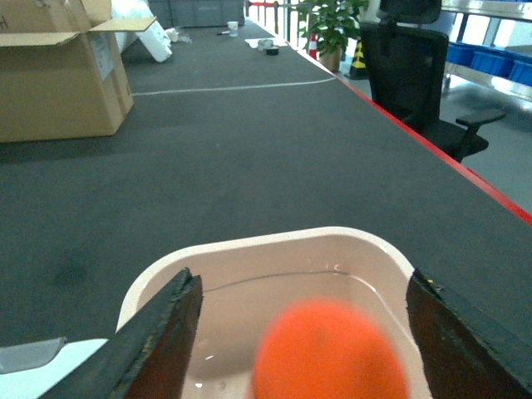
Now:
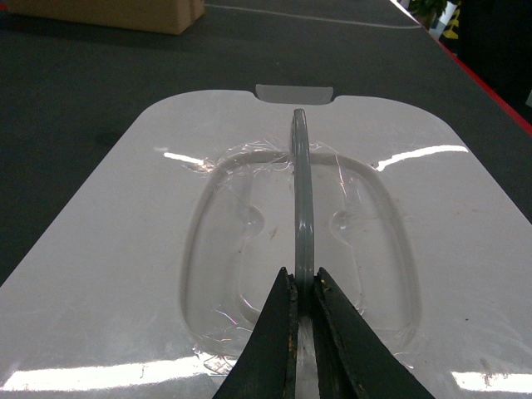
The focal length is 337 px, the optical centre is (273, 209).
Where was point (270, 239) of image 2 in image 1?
out of view
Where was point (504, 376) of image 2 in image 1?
out of view
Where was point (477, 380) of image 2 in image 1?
out of view
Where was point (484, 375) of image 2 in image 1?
out of view
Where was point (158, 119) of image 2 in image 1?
hidden
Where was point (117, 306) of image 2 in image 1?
out of view
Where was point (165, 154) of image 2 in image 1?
hidden
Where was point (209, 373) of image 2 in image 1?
out of view
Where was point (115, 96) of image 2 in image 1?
[63, 221]
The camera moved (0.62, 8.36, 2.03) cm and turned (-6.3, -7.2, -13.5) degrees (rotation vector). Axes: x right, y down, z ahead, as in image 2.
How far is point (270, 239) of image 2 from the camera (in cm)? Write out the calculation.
In image 1: out of view, so can't triangulate
Depth ≈ 15.0 cm
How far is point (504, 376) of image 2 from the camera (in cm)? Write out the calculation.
In image 1: out of view, so can't triangulate
Depth ≈ 10.7 cm
